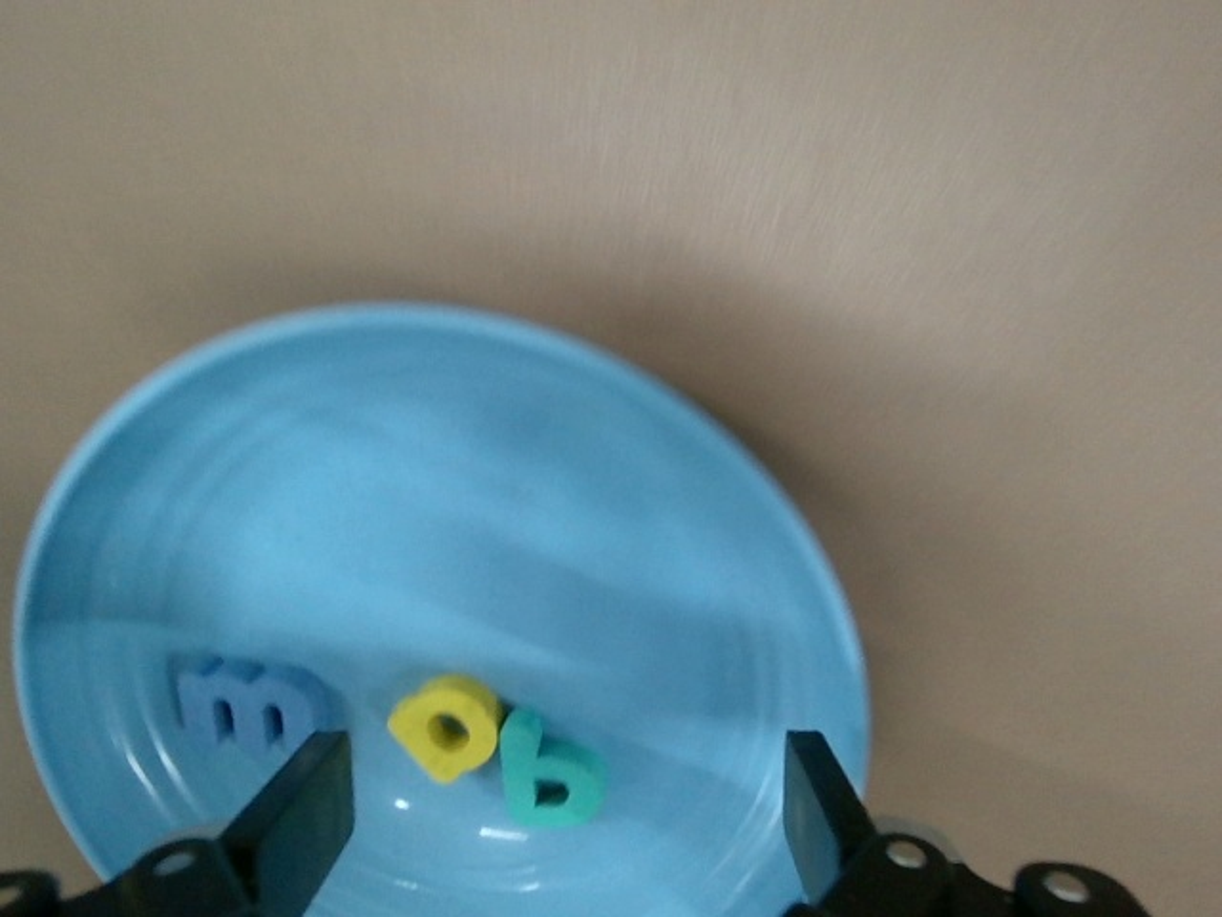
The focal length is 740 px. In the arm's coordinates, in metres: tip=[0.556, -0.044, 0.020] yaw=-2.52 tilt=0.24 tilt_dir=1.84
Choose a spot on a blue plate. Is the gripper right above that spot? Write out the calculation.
Blue plate: at (480, 459)
Spot straight below the gripper: (582, 688)
Gap right in the picture ≈ -0.023 m
Gap up in the picture ≈ 0.059 m
Picture right, in the arm's axes = (cos(yaw), sin(yaw)) = (cos(-2.52), sin(-2.52)) = (-0.813, -0.582)
Picture up, in the arm's axes = (-sin(yaw), cos(yaw)) = (0.582, -0.813)
Move = gap right * picture right + gap up * picture up = -0.023 * (-0.813, -0.582) + 0.059 * (0.582, -0.813) = (0.053, -0.035) m
New position = tip + move = (0.556, -0.044) + (0.053, -0.035) = (0.609, -0.079) m
Distance to move = sqrt(0.053^2 + (-0.035)^2) = 0.064 m
Lined up (within 0.02 m)? 0.064 >= 0.02, so no
